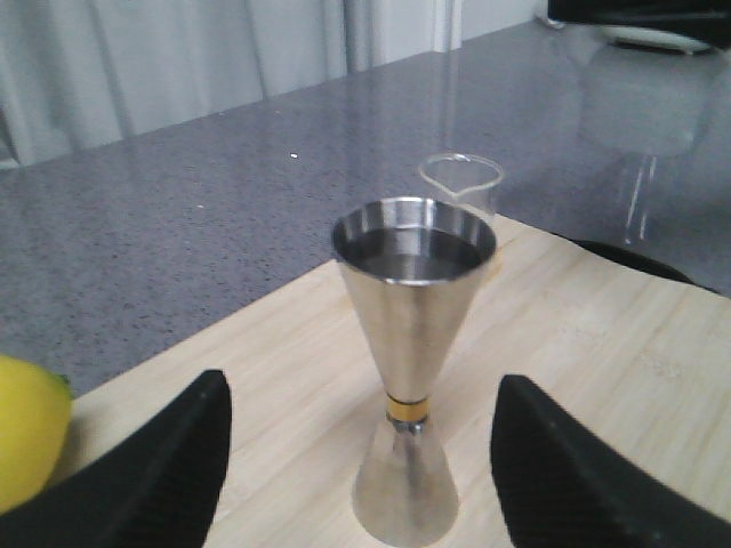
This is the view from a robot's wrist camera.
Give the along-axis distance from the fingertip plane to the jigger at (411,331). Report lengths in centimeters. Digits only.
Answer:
3.9
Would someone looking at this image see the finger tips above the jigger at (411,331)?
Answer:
no
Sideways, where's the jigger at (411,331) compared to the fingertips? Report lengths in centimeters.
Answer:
1.3 to the right
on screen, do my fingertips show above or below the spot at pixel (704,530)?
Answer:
above
